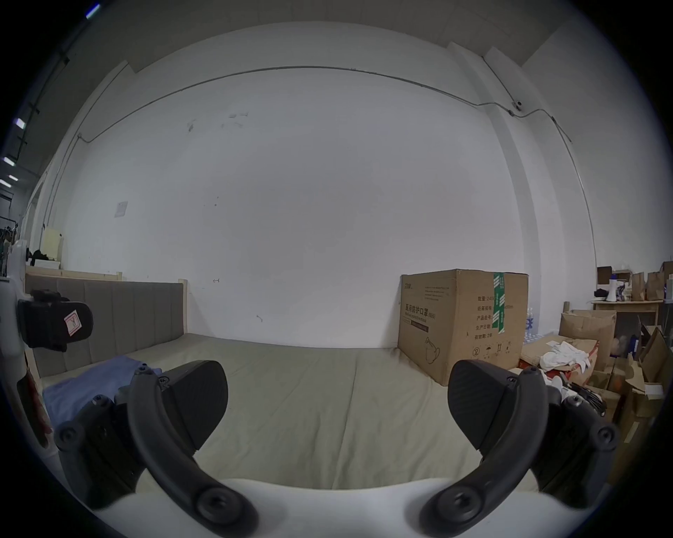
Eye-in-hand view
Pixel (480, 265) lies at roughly one hundred thirty-three centimetres from the camera.
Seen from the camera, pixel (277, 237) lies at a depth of one hundred twenty-five centimetres.
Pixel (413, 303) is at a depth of one hundred eight centimetres.
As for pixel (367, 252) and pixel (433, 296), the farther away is pixel (367, 252).
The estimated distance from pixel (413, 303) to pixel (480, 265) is seventy-nine centimetres.
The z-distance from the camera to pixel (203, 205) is one hundred twenty-three centimetres.
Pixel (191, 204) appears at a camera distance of one hundred twenty-two centimetres.
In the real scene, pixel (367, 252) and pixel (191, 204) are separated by one hundred thirty-eight centimetres, point to point.
